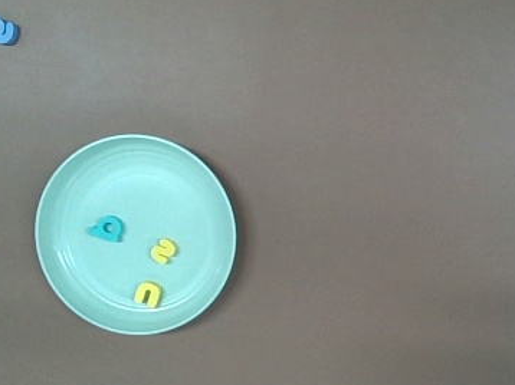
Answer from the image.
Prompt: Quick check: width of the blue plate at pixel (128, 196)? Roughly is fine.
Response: Maybe 197 millimetres.

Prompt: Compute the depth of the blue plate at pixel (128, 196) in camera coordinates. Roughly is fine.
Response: It's roughly 560 millimetres from the lens.

